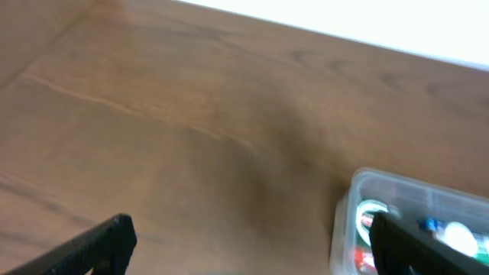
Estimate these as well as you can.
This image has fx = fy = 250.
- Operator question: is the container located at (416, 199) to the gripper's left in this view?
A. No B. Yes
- A
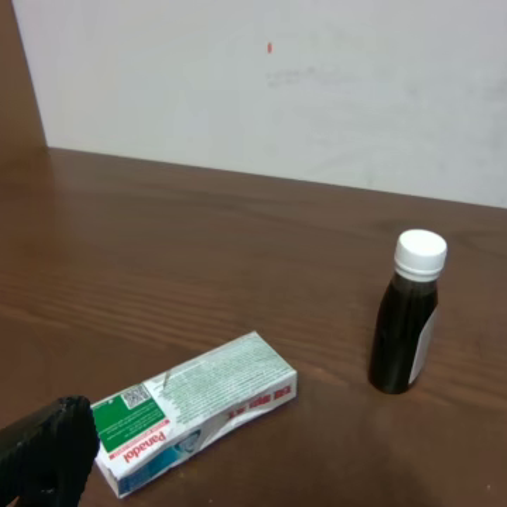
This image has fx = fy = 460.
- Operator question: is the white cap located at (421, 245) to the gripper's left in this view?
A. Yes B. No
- B
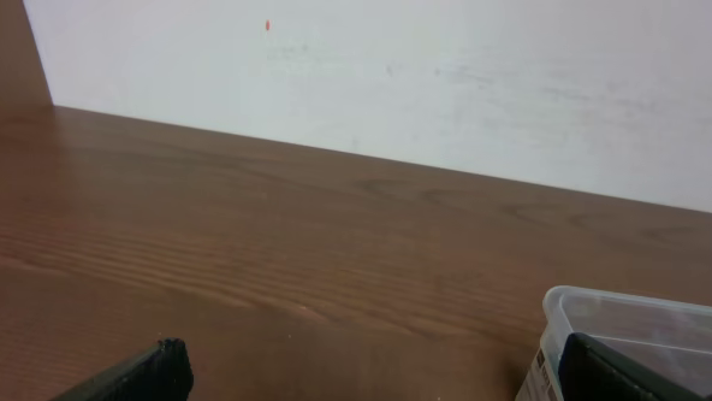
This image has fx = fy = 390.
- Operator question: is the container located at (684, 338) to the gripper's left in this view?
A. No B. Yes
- A
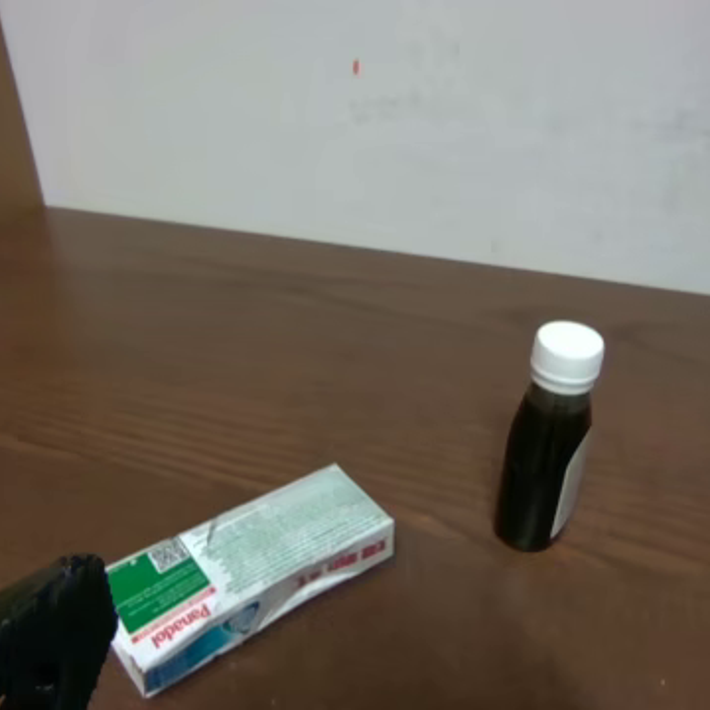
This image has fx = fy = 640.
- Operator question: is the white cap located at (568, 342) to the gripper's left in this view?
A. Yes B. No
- B
